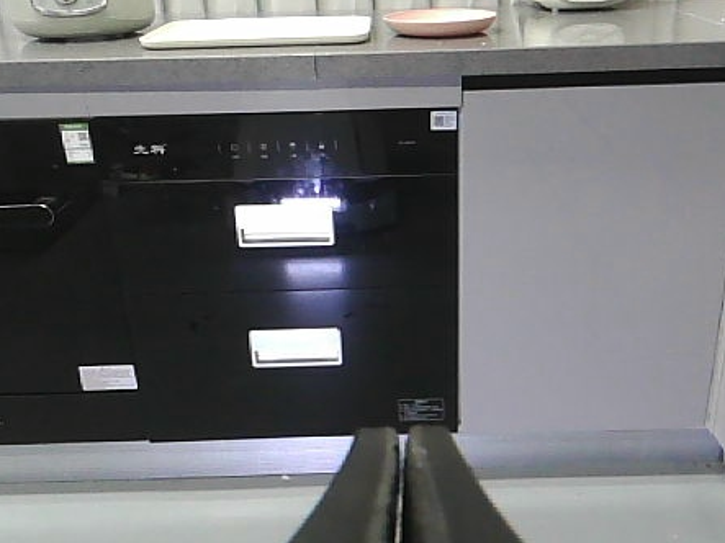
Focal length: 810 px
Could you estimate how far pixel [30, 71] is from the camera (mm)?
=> The camera is 1285 mm from pixel [30, 71].
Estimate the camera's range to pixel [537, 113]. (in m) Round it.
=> Somewhere near 1.28 m.
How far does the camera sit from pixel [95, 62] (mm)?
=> 1273 mm or so.
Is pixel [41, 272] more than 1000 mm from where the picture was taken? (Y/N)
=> Y
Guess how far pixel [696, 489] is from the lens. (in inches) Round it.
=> 59 in, roughly.
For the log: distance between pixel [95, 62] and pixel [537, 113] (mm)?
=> Around 684 mm, point to point.
